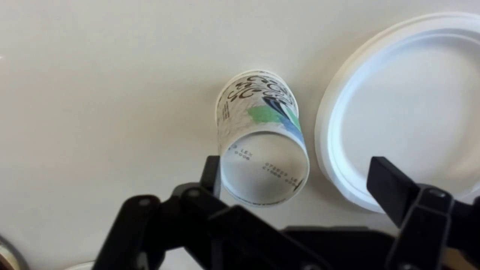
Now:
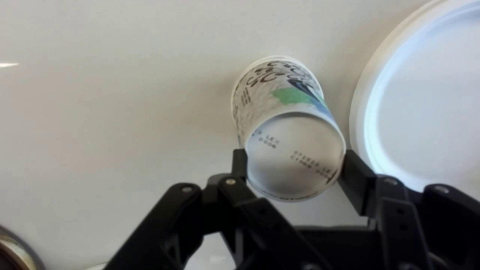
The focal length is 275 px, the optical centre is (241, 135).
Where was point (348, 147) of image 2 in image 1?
[314, 155]
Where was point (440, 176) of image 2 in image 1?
hidden
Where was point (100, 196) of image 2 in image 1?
[83, 198]
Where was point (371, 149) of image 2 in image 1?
[334, 156]
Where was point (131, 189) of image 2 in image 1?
[112, 192]
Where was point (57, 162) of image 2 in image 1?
[41, 166]
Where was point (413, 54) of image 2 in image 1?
[372, 74]
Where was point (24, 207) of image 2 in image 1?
[8, 209]
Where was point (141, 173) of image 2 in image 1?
[122, 177]
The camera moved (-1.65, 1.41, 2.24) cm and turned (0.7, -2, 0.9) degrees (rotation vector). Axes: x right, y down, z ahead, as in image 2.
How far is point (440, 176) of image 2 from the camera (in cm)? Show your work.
Same point in image 1: hidden, so can't triangulate
Depth by eye: about 31.1 cm
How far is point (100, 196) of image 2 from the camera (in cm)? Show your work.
Same point in image 1: (83, 198)
Lens distortion: small
Without the rotation = (83, 198) rotated by (-0.7, 2, -0.9) degrees = (96, 203)
Shift in y = 203 - 196 = 7 px, too small to triangulate
Depth by eye: about 32.9 cm
